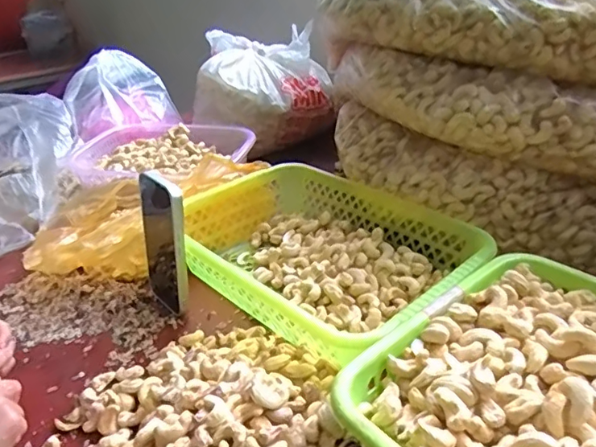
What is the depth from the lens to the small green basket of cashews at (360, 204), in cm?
58.2
